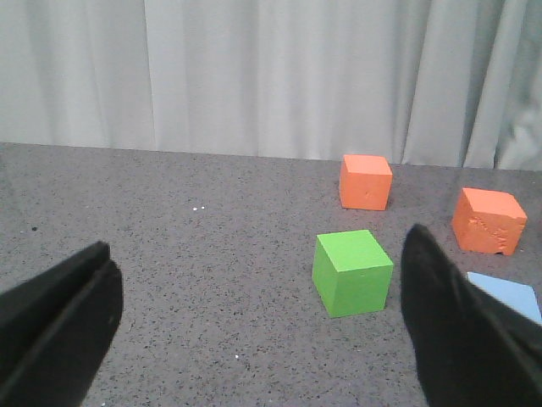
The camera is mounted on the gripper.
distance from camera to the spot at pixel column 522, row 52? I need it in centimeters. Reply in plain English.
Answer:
The spot at pixel column 522, row 52 is at a depth of 66.6 centimeters.
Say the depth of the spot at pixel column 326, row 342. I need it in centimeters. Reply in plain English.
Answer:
The spot at pixel column 326, row 342 is at a depth of 40.1 centimeters.
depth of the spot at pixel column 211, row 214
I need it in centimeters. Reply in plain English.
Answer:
In camera coordinates, the spot at pixel column 211, row 214 has a depth of 58.1 centimeters.
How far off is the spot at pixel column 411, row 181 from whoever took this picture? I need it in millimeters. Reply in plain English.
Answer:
The depth of the spot at pixel column 411, row 181 is 690 millimeters.
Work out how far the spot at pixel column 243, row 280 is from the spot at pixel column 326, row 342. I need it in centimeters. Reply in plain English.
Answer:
Taking depth into account, the spot at pixel column 243, row 280 and the spot at pixel column 326, row 342 are 11.8 centimeters apart.
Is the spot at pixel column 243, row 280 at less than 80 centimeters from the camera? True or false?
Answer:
true
